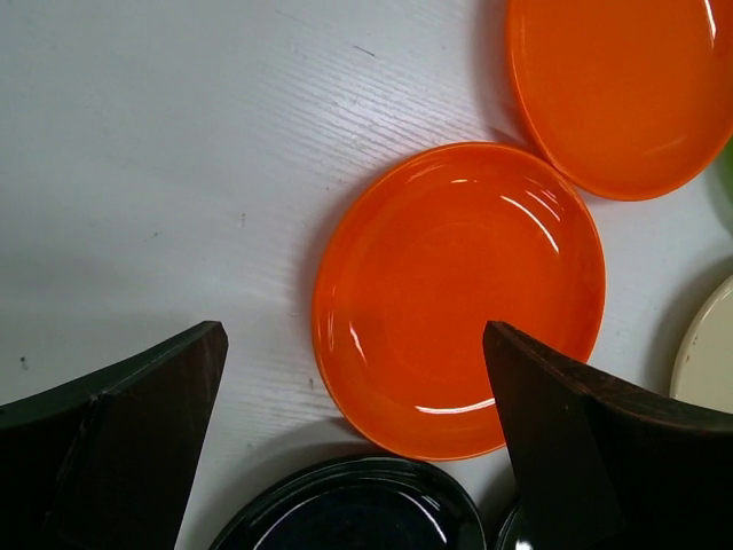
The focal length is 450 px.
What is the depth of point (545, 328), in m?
0.235
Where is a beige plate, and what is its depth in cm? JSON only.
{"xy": [703, 367], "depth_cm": 27.9}
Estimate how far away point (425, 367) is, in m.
0.219
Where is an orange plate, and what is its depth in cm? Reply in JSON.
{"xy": [472, 235], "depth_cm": 21.3}
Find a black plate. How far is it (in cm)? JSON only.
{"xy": [355, 503], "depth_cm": 21.8}
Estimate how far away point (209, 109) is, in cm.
17.3
